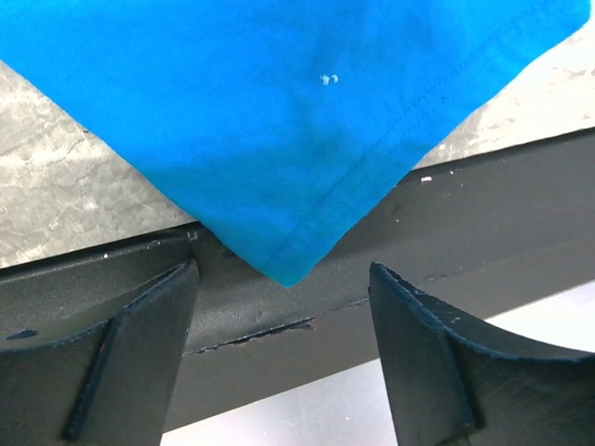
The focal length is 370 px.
Input: What distance is the blue cloth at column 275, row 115 from the robot's fingertips, in m?
Output: about 0.060 m
